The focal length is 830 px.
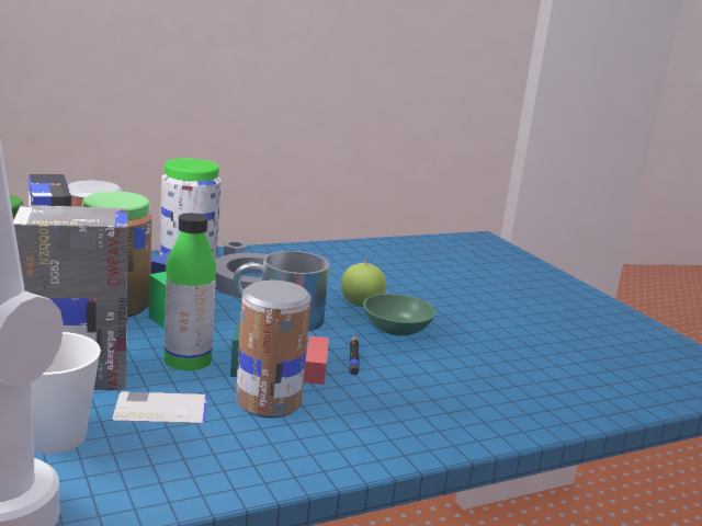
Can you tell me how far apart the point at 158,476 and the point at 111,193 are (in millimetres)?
413

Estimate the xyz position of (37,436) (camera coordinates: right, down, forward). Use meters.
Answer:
(-0.267, 0.148, 0.705)

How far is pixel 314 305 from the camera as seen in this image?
39.27 inches

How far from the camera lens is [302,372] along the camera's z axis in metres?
0.811

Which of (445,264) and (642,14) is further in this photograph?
(642,14)

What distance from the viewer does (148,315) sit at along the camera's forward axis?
996 mm

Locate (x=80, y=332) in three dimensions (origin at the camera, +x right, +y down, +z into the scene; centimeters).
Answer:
(-26.1, 6.7, 79.8)

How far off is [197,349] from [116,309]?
11.1cm

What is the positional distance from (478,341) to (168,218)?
454 mm

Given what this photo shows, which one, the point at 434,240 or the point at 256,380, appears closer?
the point at 256,380

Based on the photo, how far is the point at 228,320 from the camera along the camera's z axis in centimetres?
101.3

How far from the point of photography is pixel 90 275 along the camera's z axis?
2.561 feet

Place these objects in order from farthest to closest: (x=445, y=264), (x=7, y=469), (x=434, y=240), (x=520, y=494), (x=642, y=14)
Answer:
(x=520, y=494) > (x=642, y=14) > (x=434, y=240) > (x=445, y=264) > (x=7, y=469)

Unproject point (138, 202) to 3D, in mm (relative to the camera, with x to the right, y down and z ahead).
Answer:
(-249, -71, 971)

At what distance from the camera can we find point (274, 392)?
79.5 centimetres

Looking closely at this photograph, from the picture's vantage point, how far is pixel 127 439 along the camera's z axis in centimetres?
74.7

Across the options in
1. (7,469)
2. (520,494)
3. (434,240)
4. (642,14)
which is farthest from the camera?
(520,494)

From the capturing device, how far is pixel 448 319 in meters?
1.086

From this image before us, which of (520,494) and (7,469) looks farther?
(520,494)

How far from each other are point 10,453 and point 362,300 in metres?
0.557

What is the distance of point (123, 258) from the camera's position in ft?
2.566

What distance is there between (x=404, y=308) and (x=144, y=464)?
1.463 feet

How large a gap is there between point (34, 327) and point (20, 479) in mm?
122
